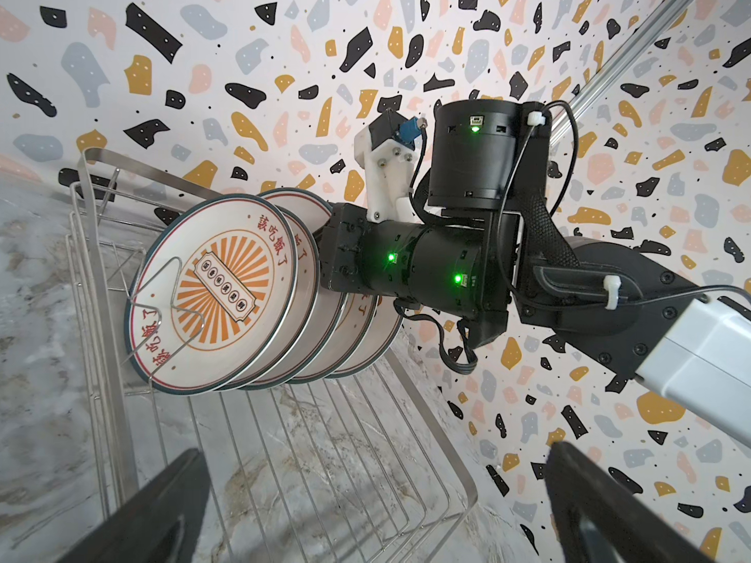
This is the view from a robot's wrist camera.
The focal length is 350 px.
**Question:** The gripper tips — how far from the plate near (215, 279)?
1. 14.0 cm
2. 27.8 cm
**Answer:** 2.

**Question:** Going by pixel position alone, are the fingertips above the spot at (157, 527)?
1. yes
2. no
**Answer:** 1.

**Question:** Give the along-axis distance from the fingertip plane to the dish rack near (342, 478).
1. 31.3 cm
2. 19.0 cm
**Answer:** 2.

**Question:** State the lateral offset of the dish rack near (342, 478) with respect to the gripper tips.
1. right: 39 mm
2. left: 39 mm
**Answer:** 2.

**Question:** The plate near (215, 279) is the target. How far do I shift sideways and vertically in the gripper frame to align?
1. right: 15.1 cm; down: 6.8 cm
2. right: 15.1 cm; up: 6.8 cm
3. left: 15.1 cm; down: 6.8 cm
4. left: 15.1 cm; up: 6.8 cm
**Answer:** 3.

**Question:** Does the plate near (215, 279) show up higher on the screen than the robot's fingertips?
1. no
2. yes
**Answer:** 2.

